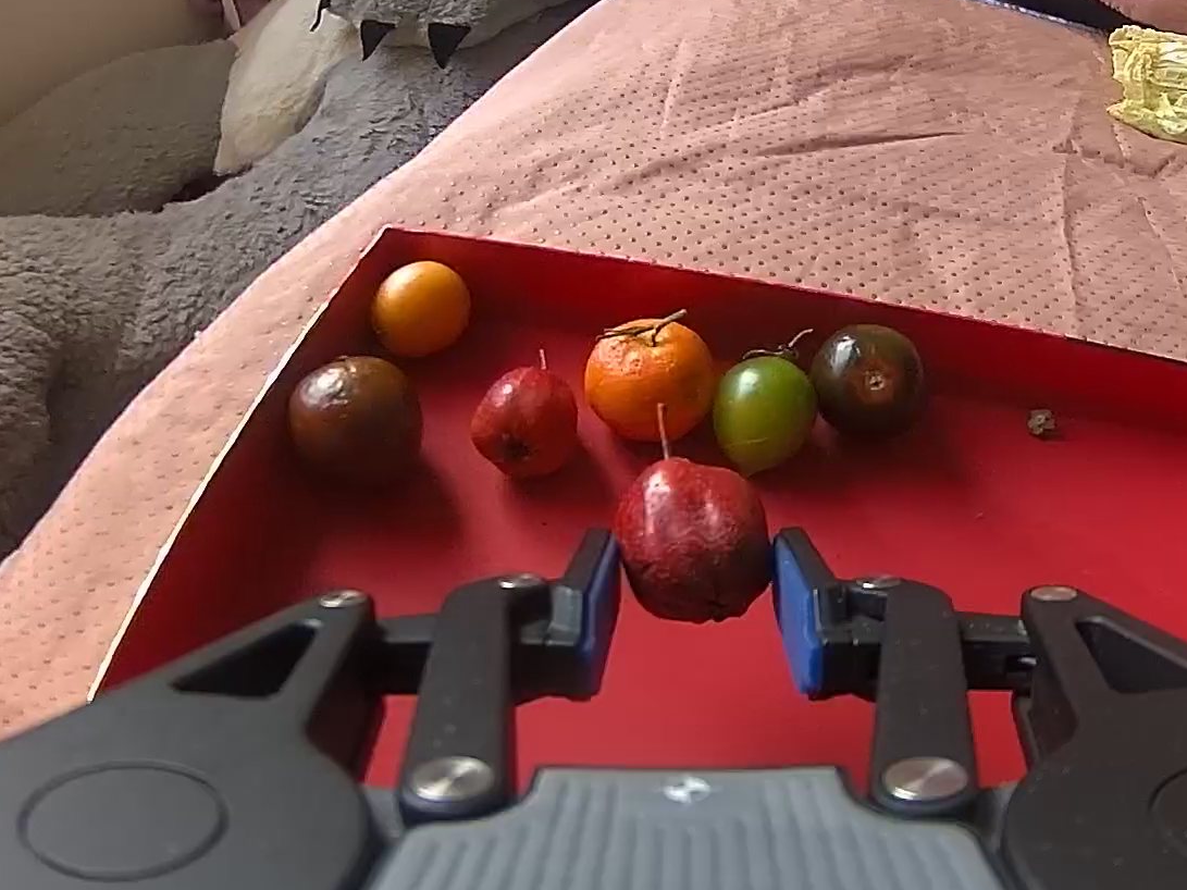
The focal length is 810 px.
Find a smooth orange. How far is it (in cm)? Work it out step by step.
Position in the image: (420, 306)
Edges: (405, 264), (435, 352)
Size in pixels = √((435 - 405)² + (352 - 264)²) = 93 px
Physical size ≈ 3.1 cm
Depth = focal length × physical size / size in pixels = 810 × 3.1 / 93 = 27.0 cm
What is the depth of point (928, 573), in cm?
22.7
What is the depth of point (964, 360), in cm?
27.0
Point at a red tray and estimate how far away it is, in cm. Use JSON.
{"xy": [1170, 497], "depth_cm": 25.1}
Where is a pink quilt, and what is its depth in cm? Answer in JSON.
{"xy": [935, 153], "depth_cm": 38.5}
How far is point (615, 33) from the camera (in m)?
0.48
